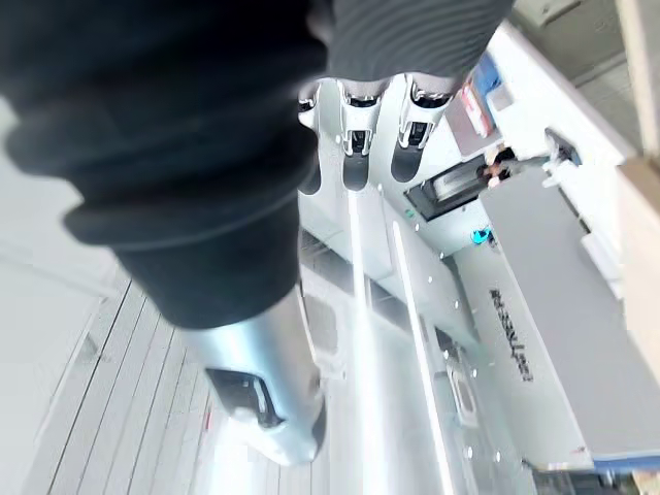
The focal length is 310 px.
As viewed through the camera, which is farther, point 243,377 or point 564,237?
point 564,237

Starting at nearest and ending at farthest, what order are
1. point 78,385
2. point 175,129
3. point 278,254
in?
point 175,129 < point 278,254 < point 78,385

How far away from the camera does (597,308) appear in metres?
1.026

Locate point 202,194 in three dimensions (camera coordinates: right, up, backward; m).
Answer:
(-0.020, 0.011, -0.053)

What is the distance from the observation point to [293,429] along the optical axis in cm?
10.5

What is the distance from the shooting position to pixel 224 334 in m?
0.072

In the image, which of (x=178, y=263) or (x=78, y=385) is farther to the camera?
(x=78, y=385)

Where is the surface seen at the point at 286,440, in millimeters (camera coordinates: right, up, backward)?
(-12, -64, -110)

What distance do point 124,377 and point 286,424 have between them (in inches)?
86.14

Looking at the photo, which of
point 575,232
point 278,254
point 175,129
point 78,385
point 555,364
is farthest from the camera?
point 78,385

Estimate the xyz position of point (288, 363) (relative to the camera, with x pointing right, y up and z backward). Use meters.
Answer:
(-0.008, -0.028, -0.082)

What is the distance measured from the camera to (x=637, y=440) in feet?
2.712

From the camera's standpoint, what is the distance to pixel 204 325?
0.071m

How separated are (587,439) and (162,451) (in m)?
2.017

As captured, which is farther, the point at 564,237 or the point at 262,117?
the point at 564,237

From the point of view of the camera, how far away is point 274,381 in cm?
8.3

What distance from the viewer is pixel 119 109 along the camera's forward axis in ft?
0.148

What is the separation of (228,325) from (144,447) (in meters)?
2.228

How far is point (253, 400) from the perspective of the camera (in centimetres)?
8.5

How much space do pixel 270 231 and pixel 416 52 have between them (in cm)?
9.7

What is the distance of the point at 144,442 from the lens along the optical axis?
178.8 cm

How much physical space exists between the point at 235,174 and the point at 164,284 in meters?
0.029
